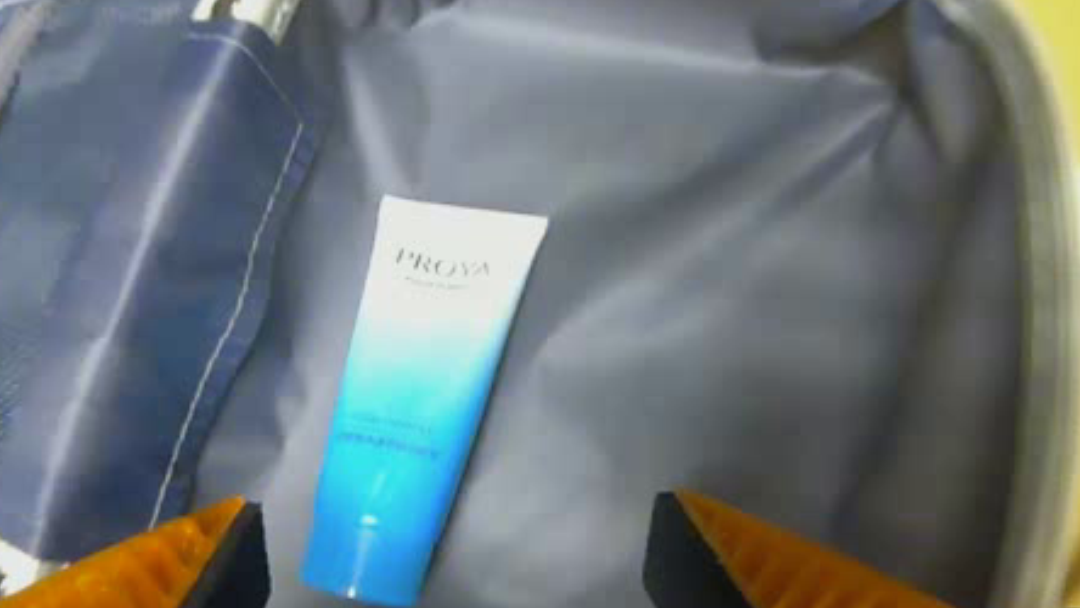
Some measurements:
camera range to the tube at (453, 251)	0.22 m.
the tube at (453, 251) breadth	0.04 m.
